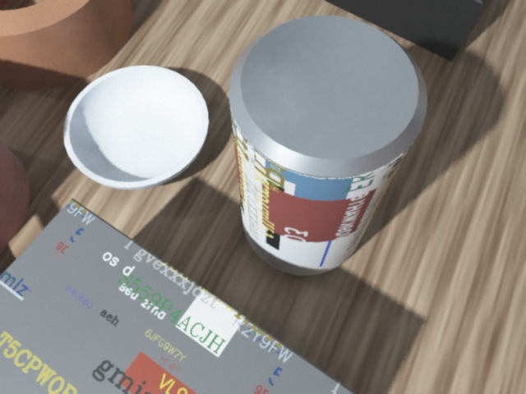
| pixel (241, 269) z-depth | 25.5 cm |
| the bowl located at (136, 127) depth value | 28.7 cm |
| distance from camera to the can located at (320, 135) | 14.7 cm |
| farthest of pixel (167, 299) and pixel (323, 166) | Pixel (167, 299) |
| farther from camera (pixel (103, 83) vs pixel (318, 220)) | Pixel (103, 83) |
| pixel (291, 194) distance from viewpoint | 16.2 cm |
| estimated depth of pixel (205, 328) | 17.2 cm |
